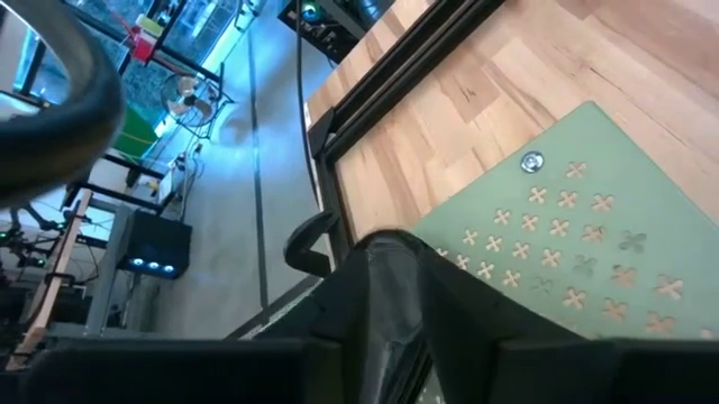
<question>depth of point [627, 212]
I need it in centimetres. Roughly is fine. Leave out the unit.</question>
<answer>11</answer>
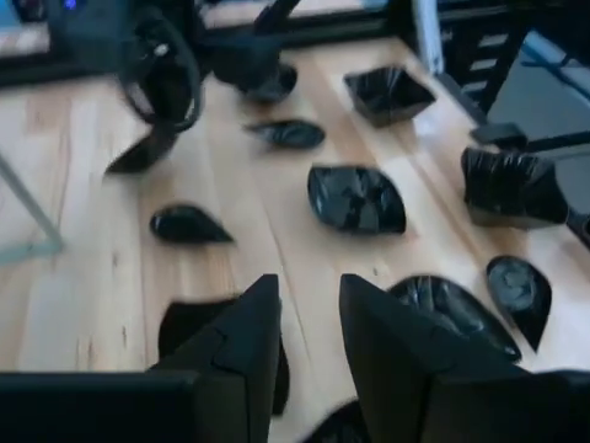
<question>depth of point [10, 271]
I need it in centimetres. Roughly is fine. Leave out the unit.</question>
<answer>34</answer>
